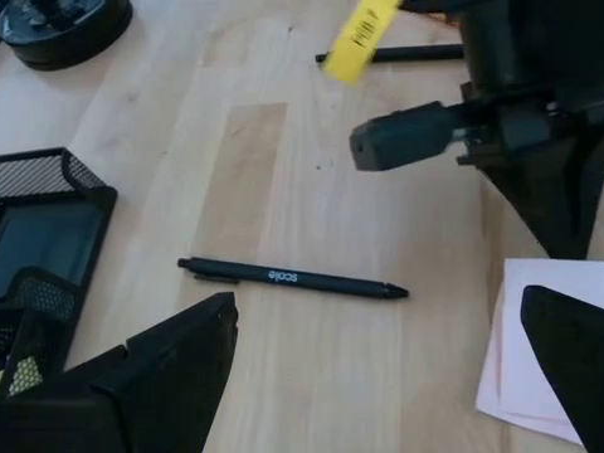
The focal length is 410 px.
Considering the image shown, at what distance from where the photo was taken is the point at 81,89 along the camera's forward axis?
1.317 ft

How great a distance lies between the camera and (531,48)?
6.11 inches

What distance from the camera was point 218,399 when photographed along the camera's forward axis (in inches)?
3.77

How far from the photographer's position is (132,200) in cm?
31.5

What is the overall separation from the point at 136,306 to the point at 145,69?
236mm

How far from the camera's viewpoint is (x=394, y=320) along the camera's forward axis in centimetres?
22.2

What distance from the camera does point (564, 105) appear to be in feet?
0.542

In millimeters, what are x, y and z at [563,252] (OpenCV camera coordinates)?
(132, 13, 193)

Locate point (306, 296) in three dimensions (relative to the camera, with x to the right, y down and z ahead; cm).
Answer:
(0.3, 4.1, 24.3)

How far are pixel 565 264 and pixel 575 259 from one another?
18 millimetres

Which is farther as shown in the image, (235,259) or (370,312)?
(235,259)

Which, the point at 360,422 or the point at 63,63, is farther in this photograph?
the point at 63,63

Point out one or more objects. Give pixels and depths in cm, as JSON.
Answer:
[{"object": "thin black pen", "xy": [291, 277], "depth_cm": 24.3}]

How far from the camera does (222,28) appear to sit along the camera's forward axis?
398mm

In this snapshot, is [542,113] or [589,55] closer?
[589,55]

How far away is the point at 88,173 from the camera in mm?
298

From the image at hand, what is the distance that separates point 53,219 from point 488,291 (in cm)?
30.8
